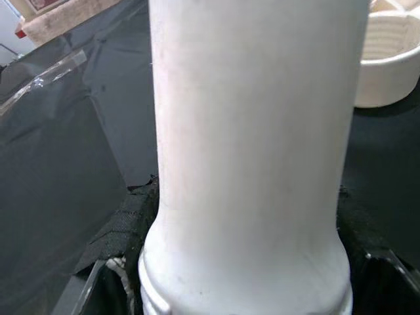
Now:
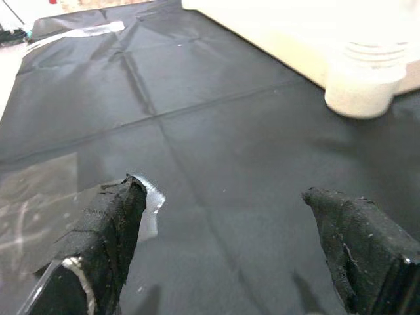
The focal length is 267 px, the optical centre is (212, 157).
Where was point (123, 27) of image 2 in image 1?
[85, 59]
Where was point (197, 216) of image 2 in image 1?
out of view
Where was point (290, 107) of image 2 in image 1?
hidden
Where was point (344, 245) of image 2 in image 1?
on the gripper
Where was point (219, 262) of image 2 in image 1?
out of view
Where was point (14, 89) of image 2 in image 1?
out of view
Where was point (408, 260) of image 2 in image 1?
on the gripper
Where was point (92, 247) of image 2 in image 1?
on the gripper
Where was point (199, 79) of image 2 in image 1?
hidden
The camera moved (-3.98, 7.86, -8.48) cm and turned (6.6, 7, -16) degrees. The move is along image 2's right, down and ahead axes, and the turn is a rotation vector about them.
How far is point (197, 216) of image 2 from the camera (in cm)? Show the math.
Same point in image 1: out of view, so can't triangulate
Depth by eye ≈ 19.0 cm
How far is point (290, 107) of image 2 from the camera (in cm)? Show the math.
Same point in image 1: hidden, so can't triangulate
Depth by eye ≈ 27.8 cm
